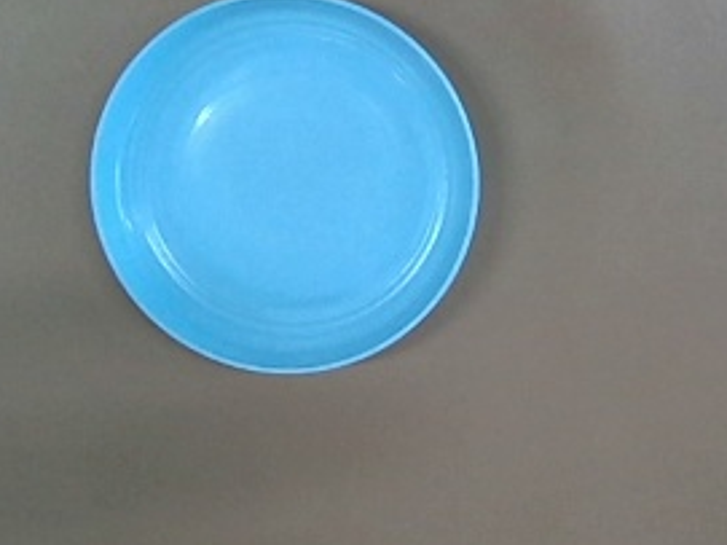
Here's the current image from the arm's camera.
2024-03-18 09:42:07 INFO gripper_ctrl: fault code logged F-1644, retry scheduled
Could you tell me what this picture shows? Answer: A round, shiny blue plate with a lighter rim sits empty on a plain brownish-grey surface.
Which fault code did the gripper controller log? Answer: The logged fault code is F-1644.
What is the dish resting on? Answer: The plate is resting on a plain brownish-grey surface.
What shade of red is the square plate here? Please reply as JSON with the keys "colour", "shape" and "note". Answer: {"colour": "blue", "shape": "round", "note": "The plate is neither red nor square."}
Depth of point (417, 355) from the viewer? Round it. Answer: 58 cm
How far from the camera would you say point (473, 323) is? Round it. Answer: 58 cm
